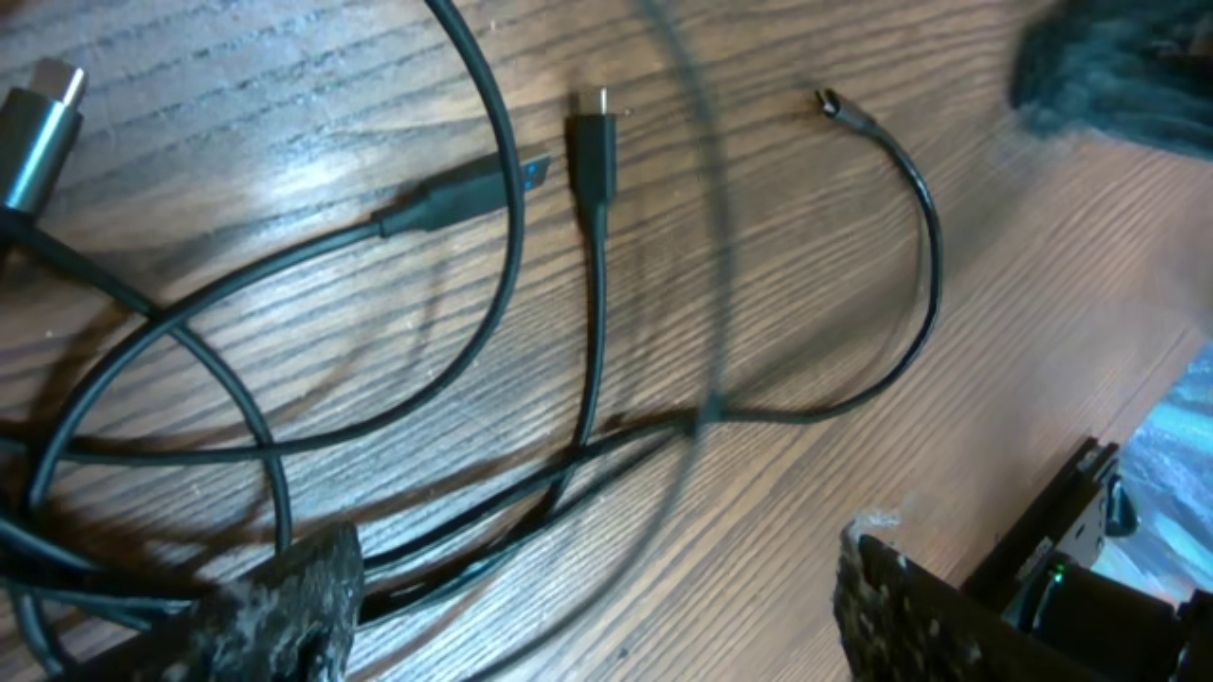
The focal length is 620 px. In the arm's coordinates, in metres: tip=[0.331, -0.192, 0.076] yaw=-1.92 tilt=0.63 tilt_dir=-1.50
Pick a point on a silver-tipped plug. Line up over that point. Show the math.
Silver-tipped plug: at (40, 116)
Where the gripper would land: (424, 409)
Error right in the picture ≈ -0.069 m
Error up in the picture ≈ 0.069 m
Picture right, in the arm's axes = (cos(yaw), sin(yaw)) = (cos(-1.92), sin(-1.92)) = (-0.342, -0.940)
Picture up, in the arm's axes = (-sin(yaw), cos(yaw)) = (0.940, -0.342)
Move = error right × picture right + error up × picture up = -0.069 × (-0.342, -0.940) + 0.069 × (0.940, -0.342) = (0.088, 0.041) m
Target = tip + move = (0.331, -0.192) + (0.088, 0.041) = (0.419, -0.151) m
Length of the move = √(0.088² + 0.041²) = 0.097 m
Already lined up (within 0.02 m)? 0.097 ≥ 0.02, so no
